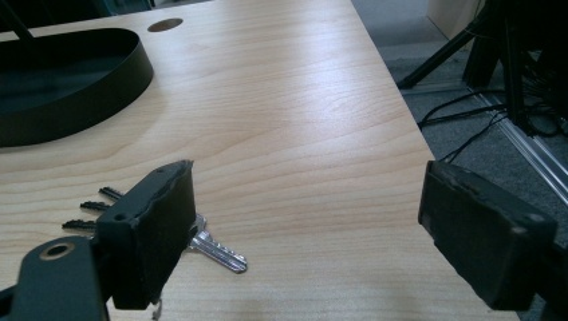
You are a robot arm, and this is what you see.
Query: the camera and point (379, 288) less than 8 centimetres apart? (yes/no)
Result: No
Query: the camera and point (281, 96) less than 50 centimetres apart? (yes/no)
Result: Yes
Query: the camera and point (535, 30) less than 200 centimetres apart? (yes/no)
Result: Yes
